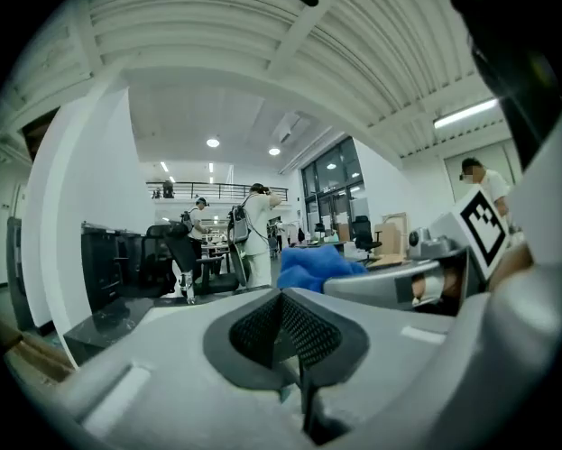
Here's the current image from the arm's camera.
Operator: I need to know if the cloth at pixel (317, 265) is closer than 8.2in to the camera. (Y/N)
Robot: Y.
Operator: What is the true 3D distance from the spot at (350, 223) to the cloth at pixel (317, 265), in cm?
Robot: 544cm.
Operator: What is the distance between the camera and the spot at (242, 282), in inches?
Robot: 51in.
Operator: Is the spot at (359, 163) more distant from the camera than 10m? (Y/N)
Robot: N.
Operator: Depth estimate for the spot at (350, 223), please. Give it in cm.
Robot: 489cm.
